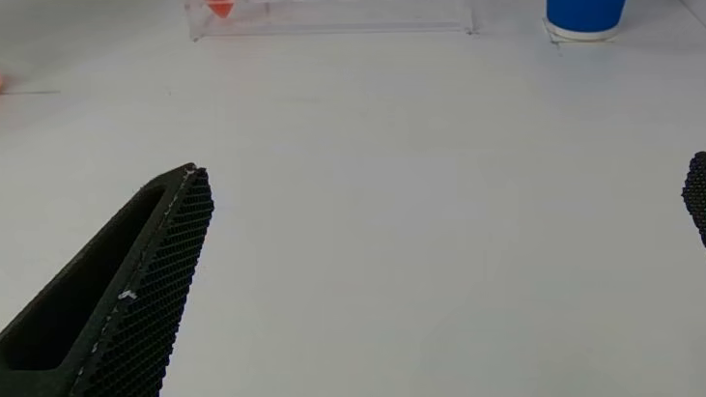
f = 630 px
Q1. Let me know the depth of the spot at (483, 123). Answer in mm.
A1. 406 millimetres.

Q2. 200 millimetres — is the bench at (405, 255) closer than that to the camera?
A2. No.

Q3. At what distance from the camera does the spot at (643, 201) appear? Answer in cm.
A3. 33.3 centimetres.

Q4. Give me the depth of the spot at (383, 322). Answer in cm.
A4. 27.9 centimetres.

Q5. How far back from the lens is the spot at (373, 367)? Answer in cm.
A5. 26.0 centimetres.

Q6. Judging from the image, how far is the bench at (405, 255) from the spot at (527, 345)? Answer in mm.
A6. 77 millimetres.

